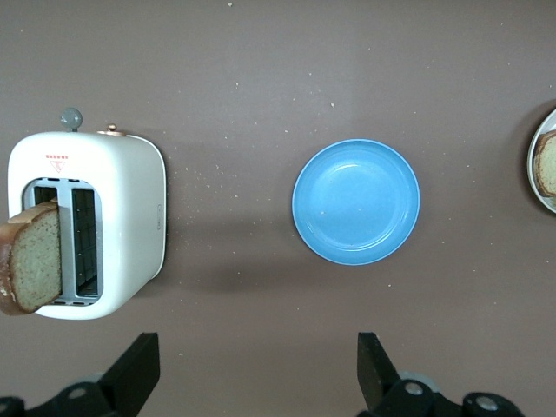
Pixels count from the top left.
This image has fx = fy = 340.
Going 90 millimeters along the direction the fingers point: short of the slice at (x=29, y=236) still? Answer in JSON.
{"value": true}
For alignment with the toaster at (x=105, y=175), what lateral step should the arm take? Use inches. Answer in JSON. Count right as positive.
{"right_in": -7.3}
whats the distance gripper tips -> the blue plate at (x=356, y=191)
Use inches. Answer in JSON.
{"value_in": 15.9}
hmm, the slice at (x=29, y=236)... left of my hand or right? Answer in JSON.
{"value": "left"}
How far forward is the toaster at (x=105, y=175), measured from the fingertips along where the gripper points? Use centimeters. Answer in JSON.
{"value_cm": 21.5}
